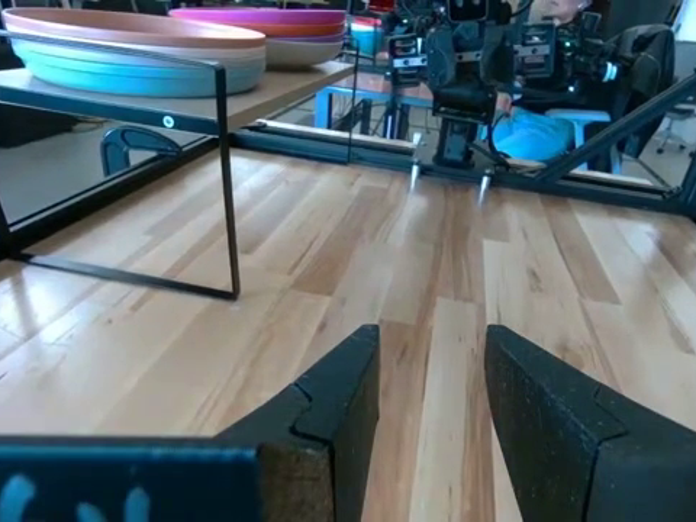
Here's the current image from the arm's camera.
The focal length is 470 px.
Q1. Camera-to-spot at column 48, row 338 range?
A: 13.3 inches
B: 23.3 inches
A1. A

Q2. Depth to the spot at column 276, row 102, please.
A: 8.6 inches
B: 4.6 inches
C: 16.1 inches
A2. C

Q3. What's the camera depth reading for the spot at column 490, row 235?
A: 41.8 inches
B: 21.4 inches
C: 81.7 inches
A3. B

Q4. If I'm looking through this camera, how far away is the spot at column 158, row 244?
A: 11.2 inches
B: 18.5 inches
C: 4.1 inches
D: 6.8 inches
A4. B

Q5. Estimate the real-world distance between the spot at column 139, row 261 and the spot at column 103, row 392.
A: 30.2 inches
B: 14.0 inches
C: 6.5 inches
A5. C

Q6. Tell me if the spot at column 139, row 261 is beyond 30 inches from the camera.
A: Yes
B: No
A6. B

